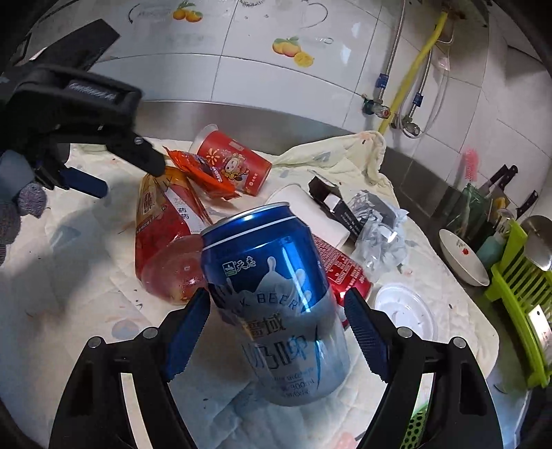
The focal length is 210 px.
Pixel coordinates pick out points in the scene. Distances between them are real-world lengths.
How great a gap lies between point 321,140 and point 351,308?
1.402 ft

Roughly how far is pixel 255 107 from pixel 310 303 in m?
0.426

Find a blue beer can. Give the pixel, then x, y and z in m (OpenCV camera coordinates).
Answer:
(276,293), at (0.000, 0.025, 0.086)

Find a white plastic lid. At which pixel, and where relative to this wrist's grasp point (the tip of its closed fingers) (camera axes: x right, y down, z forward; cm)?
[407, 314], offset (15.4, 5.8, 7.3)

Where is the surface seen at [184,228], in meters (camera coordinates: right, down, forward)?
(-0.055, -0.004, 0.120)

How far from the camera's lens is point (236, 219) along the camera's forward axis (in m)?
0.091

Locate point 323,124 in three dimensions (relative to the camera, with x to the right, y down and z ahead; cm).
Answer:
(11.6, -26.4, 45.2)

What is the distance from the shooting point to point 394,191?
59.5 cm

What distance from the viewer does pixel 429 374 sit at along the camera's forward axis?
0.142 metres

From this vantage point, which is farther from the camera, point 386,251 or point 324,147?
point 324,147

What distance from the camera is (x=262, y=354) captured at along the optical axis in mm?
88

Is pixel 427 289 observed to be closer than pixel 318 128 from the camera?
Yes

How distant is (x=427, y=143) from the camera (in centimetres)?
51.8

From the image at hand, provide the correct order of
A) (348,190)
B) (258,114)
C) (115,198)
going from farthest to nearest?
1. (348,190)
2. (258,114)
3. (115,198)

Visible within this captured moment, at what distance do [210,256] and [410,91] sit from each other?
2.158ft

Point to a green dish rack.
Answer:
[521, 297]

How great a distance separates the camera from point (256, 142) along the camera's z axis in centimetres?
43.5

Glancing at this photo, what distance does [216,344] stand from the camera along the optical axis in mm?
141

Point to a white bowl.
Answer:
[462, 259]

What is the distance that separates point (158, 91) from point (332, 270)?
461 mm

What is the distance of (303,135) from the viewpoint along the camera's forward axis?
454 millimetres
